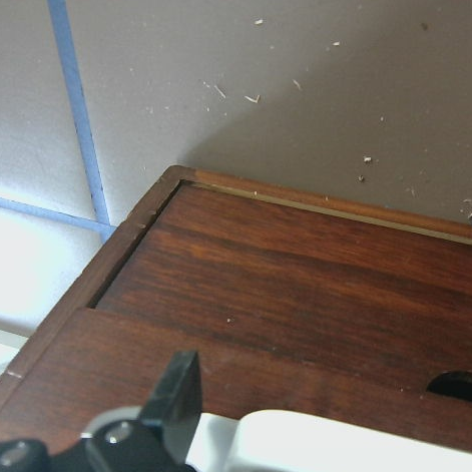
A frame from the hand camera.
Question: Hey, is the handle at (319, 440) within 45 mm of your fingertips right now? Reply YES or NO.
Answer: YES

